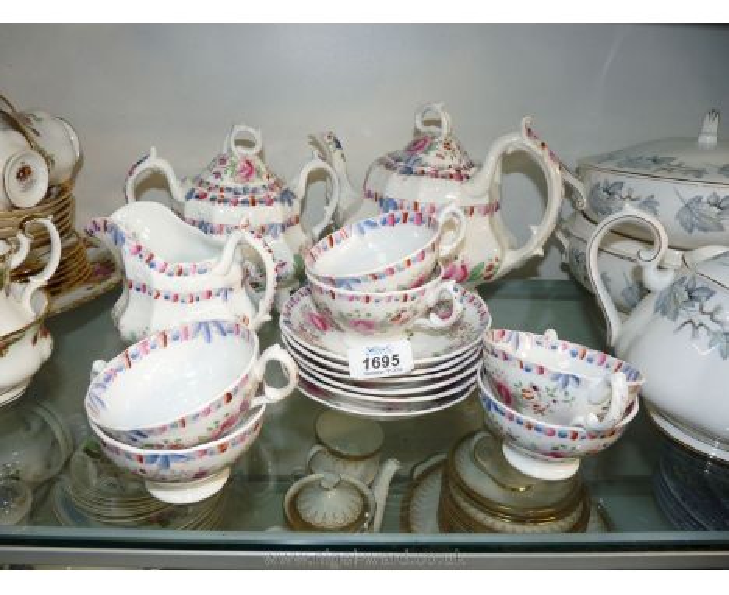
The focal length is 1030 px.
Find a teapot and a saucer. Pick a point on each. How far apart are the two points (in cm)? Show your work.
Teapot: pixel (452, 184), depth ≈ 78.9 cm
Saucer: pixel (418, 338), depth ≈ 74.2 cm
Offset across the image ≈ 12.0 cm
Depth offset = 78.9 - 74.2 = 4.7 cm
Total distance = √(offset across the image² + depth offset²) = √(12.0² + 4.7²) = 12.9 cm
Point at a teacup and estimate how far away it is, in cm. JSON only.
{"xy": [184, 385], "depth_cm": 70.9}
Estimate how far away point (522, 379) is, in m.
0.665
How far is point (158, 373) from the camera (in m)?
0.704
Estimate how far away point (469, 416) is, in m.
0.748
